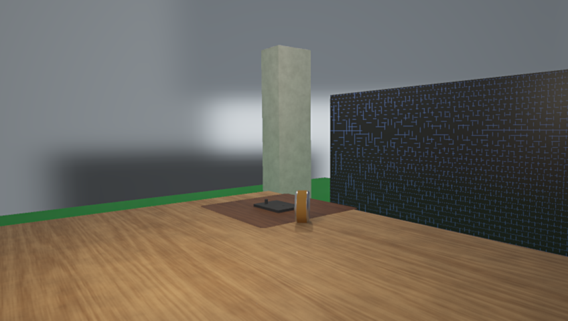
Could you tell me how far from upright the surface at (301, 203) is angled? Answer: approx. 22°
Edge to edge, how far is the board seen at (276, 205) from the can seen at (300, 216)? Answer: approx. 9.2 centimetres
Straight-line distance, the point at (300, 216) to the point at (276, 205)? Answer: approx. 22.6 centimetres
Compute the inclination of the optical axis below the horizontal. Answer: approx. 5°
